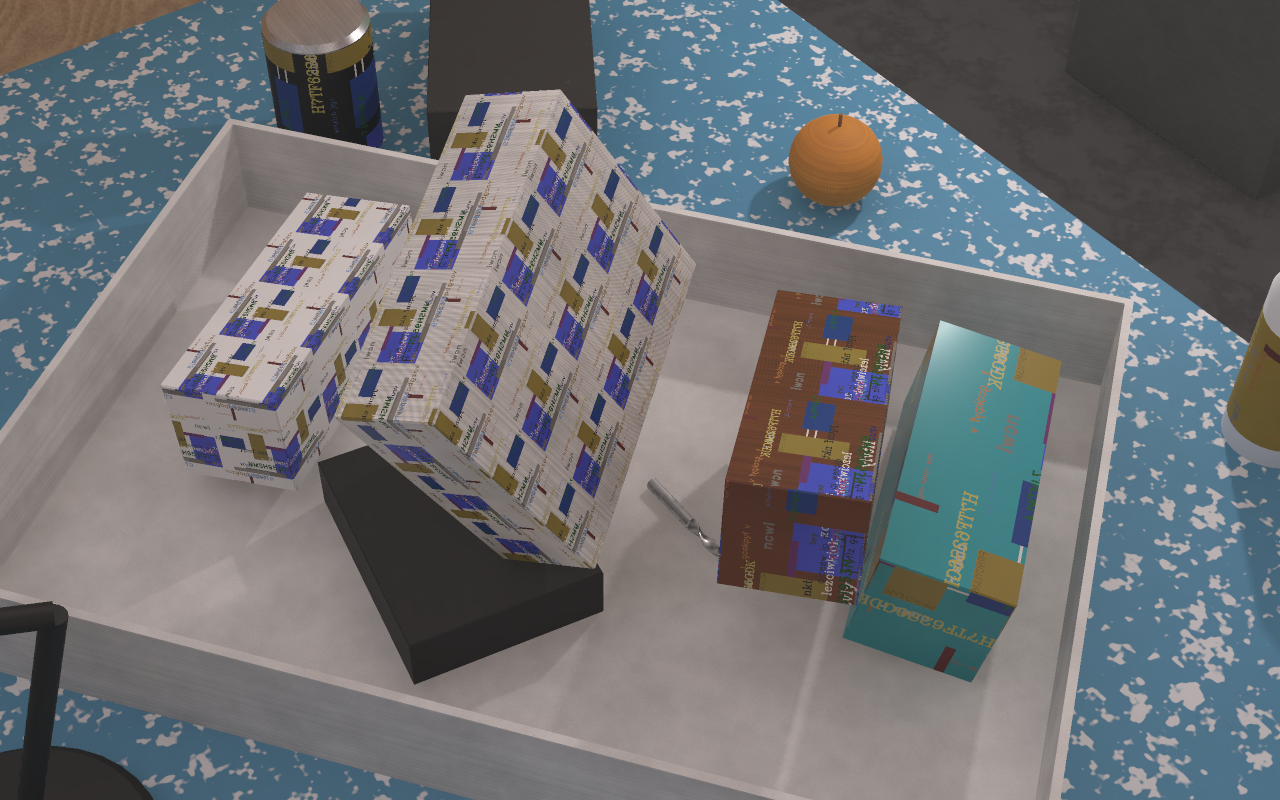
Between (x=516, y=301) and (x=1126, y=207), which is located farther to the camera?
(x=1126, y=207)

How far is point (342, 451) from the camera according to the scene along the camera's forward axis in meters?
1.089

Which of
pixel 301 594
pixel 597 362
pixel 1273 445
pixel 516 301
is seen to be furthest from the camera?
pixel 1273 445

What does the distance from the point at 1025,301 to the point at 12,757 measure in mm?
641

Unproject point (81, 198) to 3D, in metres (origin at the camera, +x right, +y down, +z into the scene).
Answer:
(-0.392, -0.141, 1.252)

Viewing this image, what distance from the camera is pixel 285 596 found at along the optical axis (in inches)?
39.87

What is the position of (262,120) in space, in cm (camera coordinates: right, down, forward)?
(-27.8, -20.6, 131.5)

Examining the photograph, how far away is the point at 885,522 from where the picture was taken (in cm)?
96.2

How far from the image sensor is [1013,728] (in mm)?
959

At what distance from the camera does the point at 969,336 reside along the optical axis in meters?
1.045

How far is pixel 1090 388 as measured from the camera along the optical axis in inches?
44.66

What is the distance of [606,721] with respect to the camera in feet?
3.145

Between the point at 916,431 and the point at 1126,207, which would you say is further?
the point at 1126,207

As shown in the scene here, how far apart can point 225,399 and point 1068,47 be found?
73.50 inches

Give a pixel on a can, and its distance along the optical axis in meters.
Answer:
[323, 69], 1.205 meters

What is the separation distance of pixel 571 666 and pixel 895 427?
0.267 metres

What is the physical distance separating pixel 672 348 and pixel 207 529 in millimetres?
314

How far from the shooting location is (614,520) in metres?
1.054
